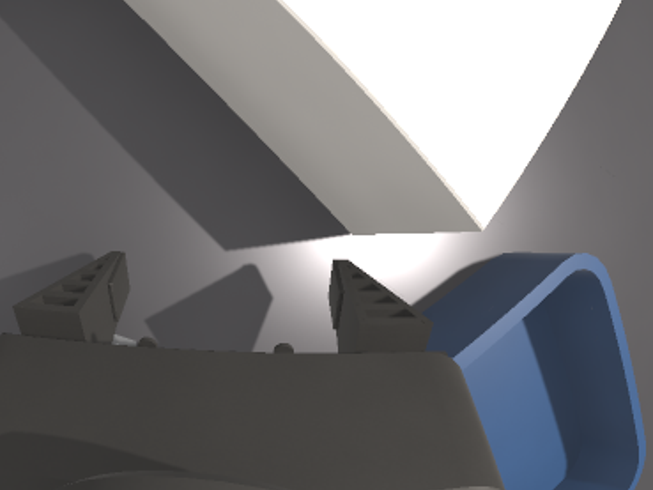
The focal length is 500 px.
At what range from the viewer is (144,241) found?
0.581 ft

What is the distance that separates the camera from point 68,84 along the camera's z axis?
16.5 cm

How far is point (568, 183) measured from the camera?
261 millimetres

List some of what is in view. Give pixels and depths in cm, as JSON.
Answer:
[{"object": "tray", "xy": [537, 434], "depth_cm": 25.1}]

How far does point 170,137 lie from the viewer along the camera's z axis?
180 mm

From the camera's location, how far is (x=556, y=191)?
256 millimetres

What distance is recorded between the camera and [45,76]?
16.1 centimetres

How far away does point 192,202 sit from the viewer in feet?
0.603

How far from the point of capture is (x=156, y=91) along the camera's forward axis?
17.8cm
